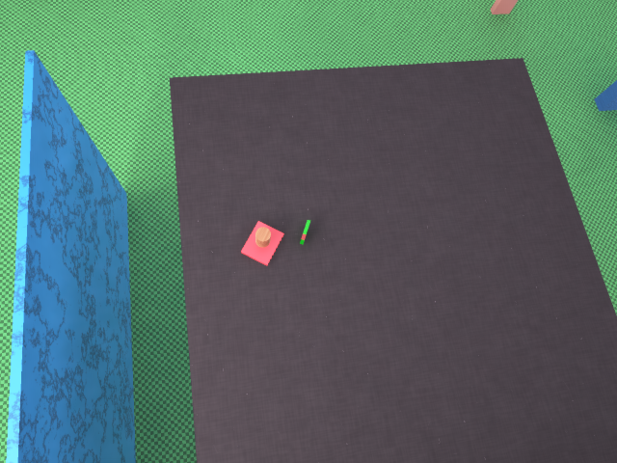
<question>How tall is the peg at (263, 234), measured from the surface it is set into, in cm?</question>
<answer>Approx. 5.1 cm.</answer>
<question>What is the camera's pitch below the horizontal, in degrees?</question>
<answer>Approx. 70°.</answer>
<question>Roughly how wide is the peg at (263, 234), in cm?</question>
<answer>Approx. 3.7 cm.</answer>
